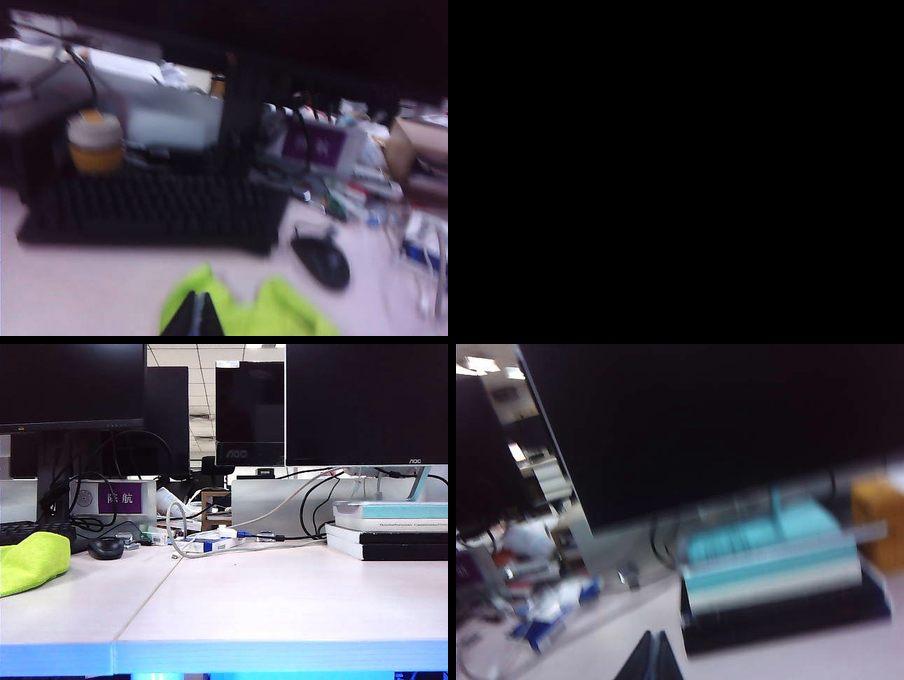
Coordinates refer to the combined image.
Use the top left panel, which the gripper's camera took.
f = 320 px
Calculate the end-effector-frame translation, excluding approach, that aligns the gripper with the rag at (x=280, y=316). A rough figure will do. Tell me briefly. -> Jog 64 mm right and 240 mm down.
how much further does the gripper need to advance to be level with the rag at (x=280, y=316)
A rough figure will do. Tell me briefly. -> Estimated 170 mm.
